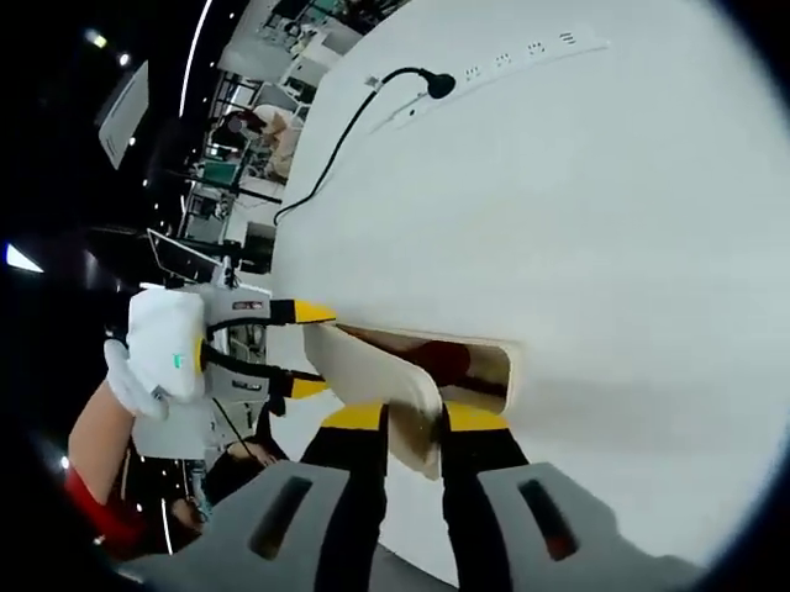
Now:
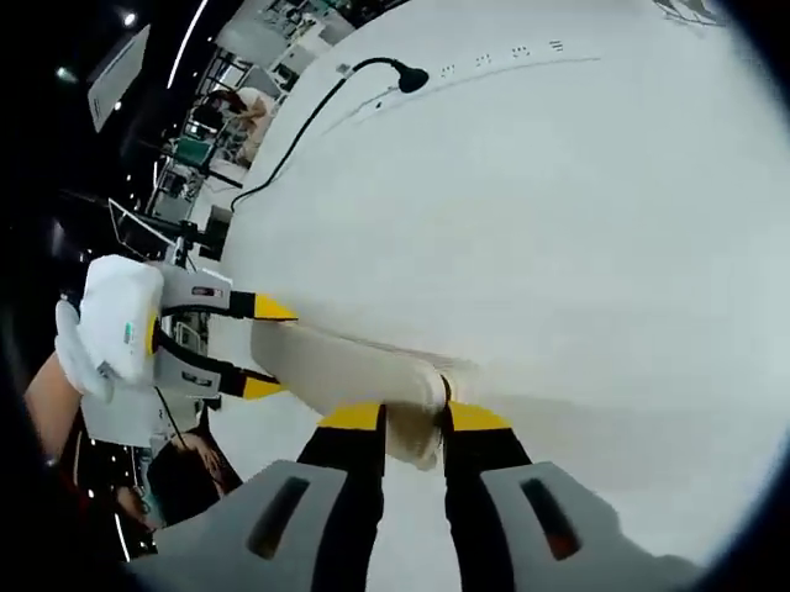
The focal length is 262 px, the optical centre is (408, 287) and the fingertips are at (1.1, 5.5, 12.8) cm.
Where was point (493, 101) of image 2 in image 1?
[519, 101]
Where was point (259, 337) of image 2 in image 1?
[309, 339]
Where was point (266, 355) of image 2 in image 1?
[314, 356]
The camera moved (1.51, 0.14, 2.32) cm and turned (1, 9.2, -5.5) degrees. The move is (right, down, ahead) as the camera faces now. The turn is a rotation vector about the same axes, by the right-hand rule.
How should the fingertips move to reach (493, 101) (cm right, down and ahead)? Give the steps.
In image 1: (519, 101)
Lens distortion: too large to triangulate
Depth by eye ≈ 17.5 cm
Right of the camera ≈ 7.3 cm
Down from the camera ≈ -16.1 cm
Offset = (right, down, depth) - fingertips = (7.3, -16.1, 17.5) - (1.1, 5.5, 12.8) = (6.2, -21.6, 4.7) cm
Between the fingers? no
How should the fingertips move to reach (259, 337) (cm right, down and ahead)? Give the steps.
In image 1: (309, 339)
Lens distortion: too large to triangulate
Depth by eye ≈ 23.7 cm
Right of the camera ≈ -15.5 cm
Down from the camera ≈ 5.2 cm
Offset = (right, down, depth) - fingertips = (-15.5, 5.2, 23.7) - (1.1, 5.5, 12.8) = (-16.6, -0.3, 10.9) cm
Between the fingers? no
